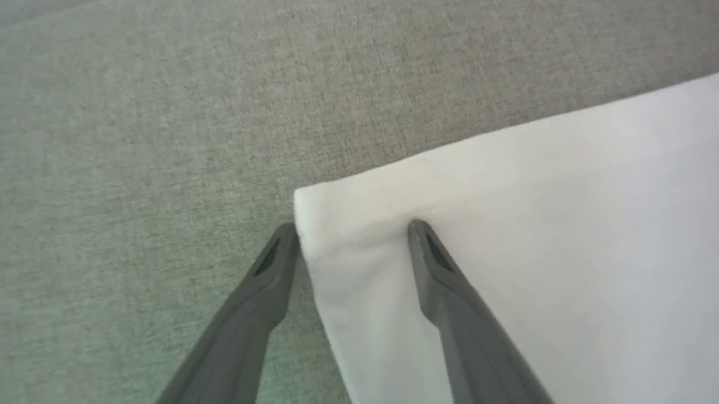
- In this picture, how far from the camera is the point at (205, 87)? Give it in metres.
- 0.110 m
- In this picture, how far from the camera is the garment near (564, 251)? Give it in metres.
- 0.108 m
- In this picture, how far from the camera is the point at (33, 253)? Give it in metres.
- 0.102 m
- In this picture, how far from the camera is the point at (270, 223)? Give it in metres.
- 0.106 m
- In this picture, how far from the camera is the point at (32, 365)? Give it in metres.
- 0.099 m
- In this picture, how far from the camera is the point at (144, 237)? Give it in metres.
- 0.105 m
